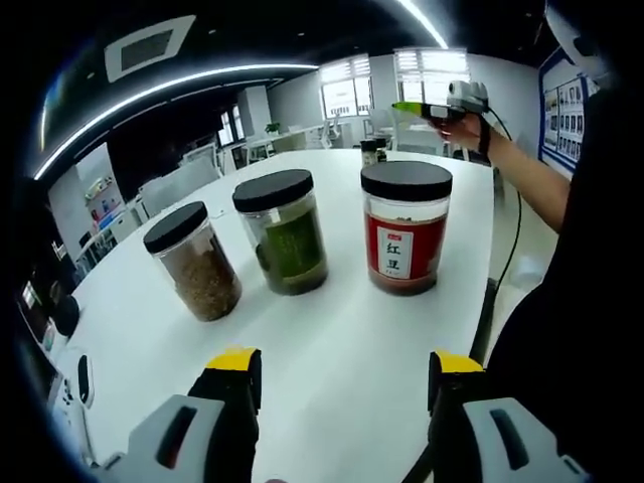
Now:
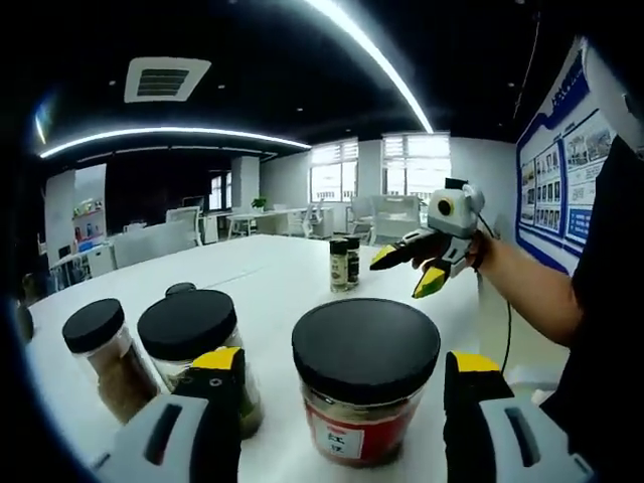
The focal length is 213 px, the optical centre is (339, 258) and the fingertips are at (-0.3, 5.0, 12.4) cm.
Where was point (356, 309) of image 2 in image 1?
[397, 162]
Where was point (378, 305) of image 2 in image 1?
[413, 163]
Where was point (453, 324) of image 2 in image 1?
[469, 213]
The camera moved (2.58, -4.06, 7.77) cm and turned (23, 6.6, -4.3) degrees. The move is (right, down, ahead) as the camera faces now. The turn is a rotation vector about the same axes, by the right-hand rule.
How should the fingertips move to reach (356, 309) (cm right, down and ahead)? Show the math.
Same point in image 1: (397, 162)
Lens distortion: too large to triangulate
Depth ≈ 13.3 cm
Right of the camera = (x − centre x) × depth ÷ focal length = (356 − 339) × 13.3 ÷ 213 = 1.1 cm
Down from the camera = (y − centre y) × depth ÷ focal length = (309 − 258) × 13.3 ÷ 213 = 3.2 cm
Offset = (right, down, depth) − fingertips = (1.1, 3.2, 13.3) − (-0.3, 5.0, 12.4) = (1.4, -1.8, 0.9) cm
Between the fingers? maybe
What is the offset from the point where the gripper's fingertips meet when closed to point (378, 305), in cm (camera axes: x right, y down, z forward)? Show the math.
Same point in image 1: (413, 163)
Lens distortion: too large to triangulate
Depth ≈ 13.8 cm
Right of the camera ≈ 2.6 cm
Down from the camera ≈ 3.2 cm
Offset = (right, down, depth) − fingertips = (2.6, 3.2, 13.8) − (-0.3, 5.0, 12.4) = (2.9, -1.8, 1.4) cm
Between the fingers? no
